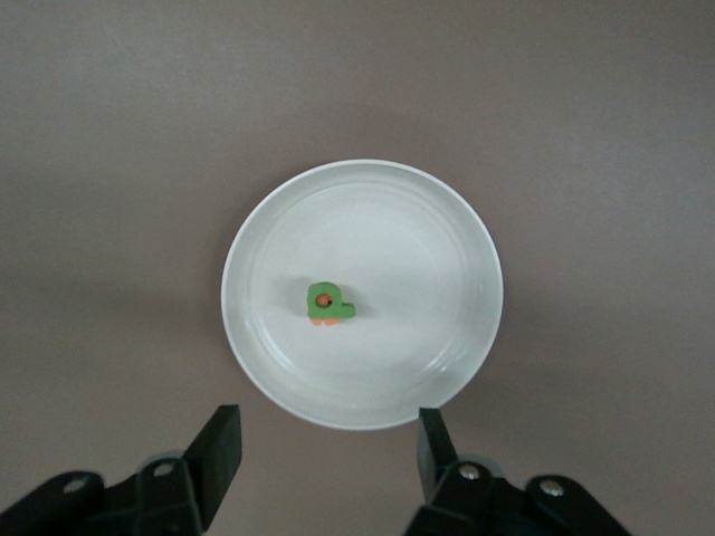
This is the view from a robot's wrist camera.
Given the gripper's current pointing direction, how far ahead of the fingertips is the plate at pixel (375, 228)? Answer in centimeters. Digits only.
16.2
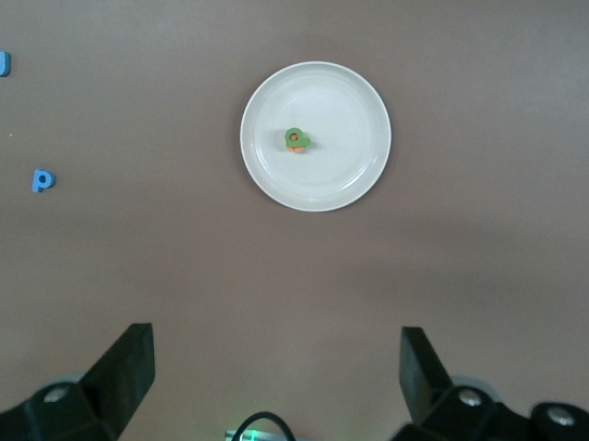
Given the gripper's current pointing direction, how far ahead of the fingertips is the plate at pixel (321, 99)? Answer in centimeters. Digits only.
41.8
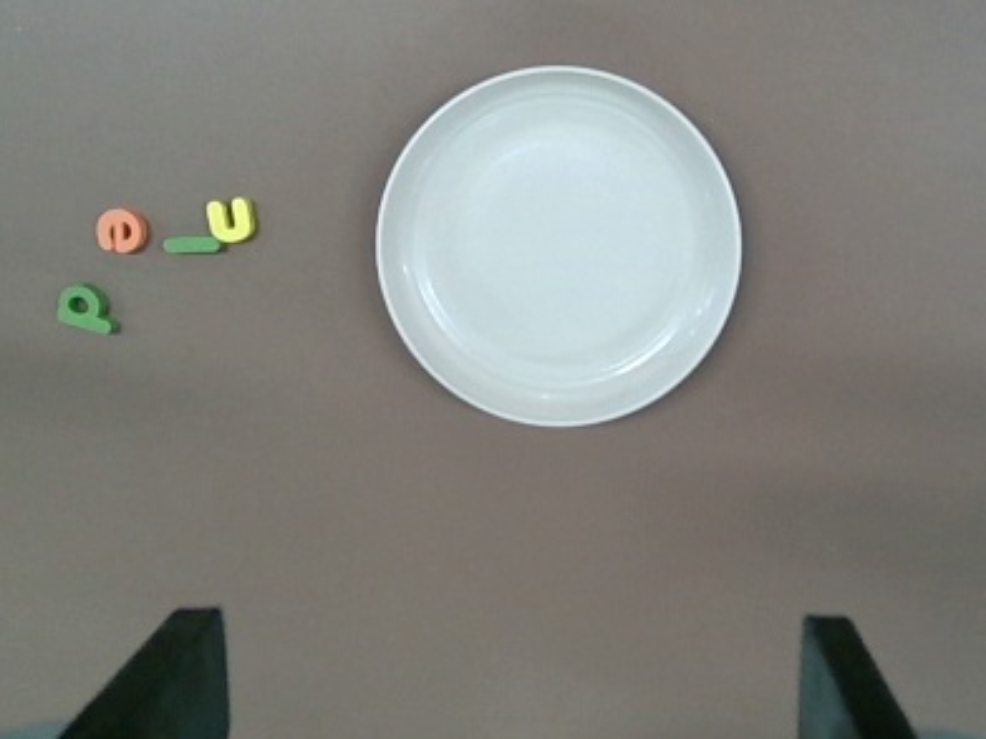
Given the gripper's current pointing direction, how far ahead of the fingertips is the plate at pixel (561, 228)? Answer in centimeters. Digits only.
39.7
